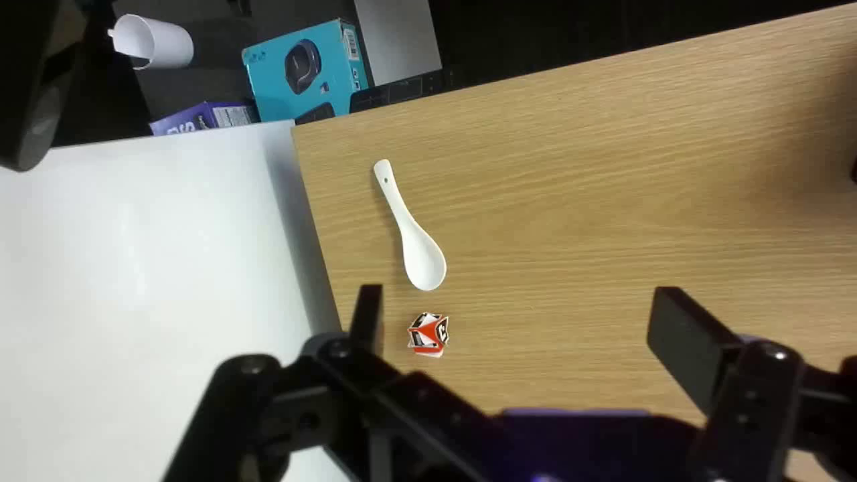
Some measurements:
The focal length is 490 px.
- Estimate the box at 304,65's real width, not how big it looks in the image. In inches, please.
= 4.4
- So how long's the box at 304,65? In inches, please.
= 6.7
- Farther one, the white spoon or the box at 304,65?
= box
